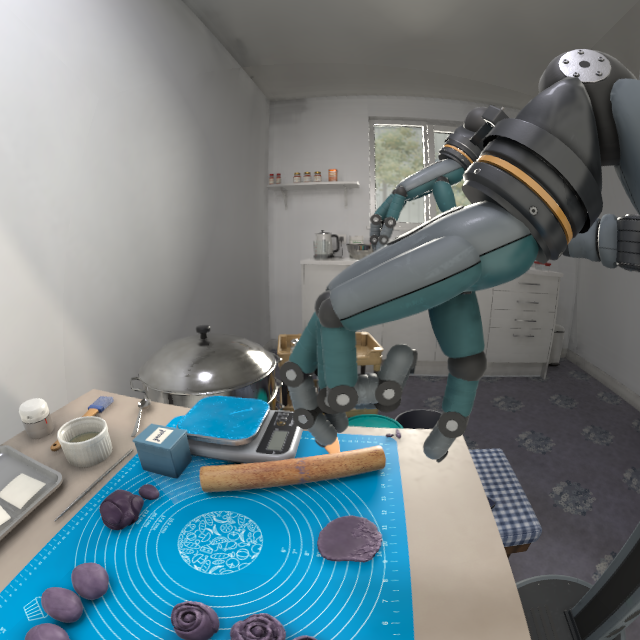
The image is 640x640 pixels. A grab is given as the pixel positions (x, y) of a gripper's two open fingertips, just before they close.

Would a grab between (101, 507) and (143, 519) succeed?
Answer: Yes

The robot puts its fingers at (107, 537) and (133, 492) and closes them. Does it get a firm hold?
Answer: Yes

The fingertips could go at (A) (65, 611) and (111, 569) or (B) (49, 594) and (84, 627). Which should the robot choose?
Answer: B

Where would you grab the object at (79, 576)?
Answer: [[67, 582], [97, 614]]

